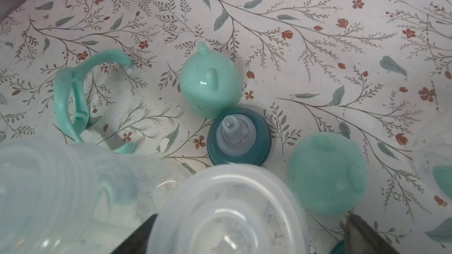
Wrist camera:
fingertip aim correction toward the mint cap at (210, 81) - 2 in left / 1 in up
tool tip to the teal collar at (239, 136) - 4 in
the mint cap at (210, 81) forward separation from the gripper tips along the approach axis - 5 in
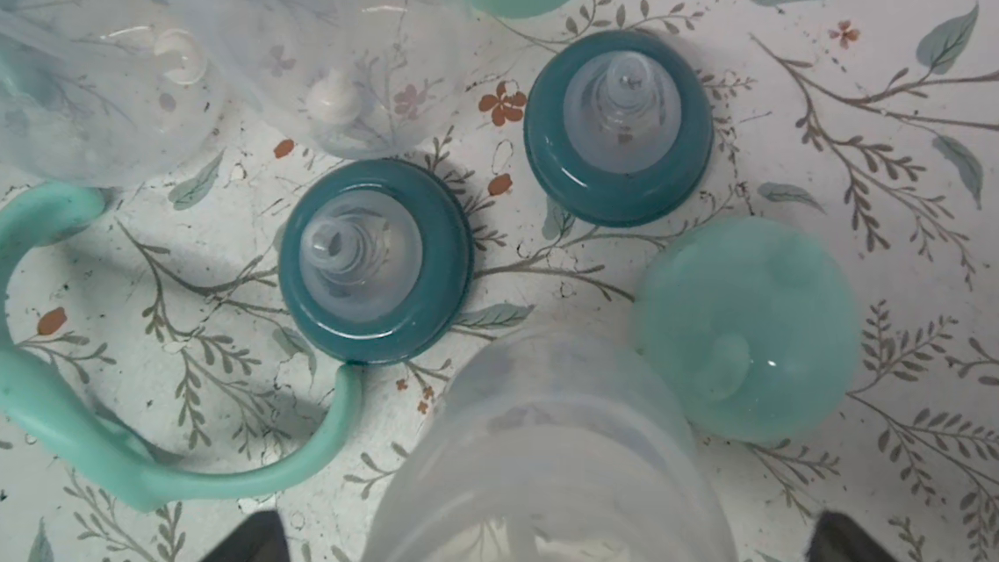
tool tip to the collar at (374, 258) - 5 in
